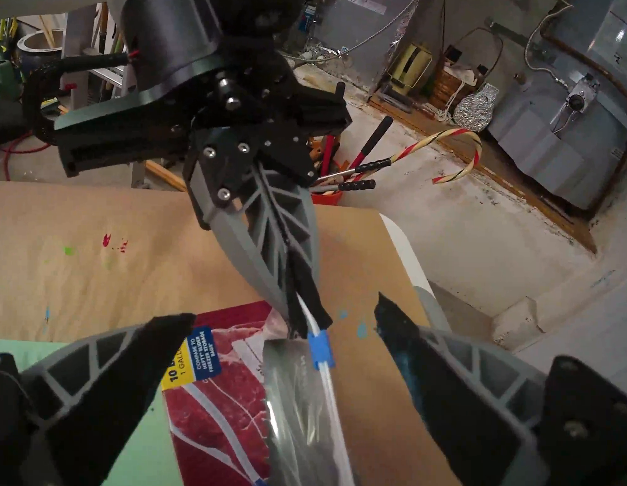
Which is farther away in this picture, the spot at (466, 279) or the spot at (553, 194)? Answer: Probably the spot at (466, 279).
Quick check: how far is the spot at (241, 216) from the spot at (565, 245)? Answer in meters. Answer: The distance is about 1.48 meters.
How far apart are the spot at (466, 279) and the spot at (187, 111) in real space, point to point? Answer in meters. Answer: I get 1.54 meters.
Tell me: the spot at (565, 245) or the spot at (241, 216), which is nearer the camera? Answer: Going with the spot at (241, 216).
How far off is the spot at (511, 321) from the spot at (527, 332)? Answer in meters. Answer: Looks like 0.08 meters.
